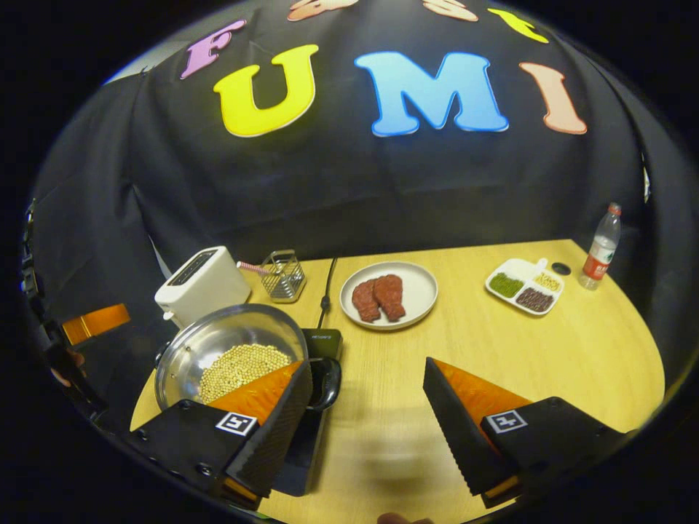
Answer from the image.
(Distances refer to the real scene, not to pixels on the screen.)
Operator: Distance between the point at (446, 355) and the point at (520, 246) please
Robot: ~45.3 centimeters
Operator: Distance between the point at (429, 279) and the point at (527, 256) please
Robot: ~30.6 centimeters
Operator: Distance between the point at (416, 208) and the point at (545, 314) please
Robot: ~42.1 centimeters
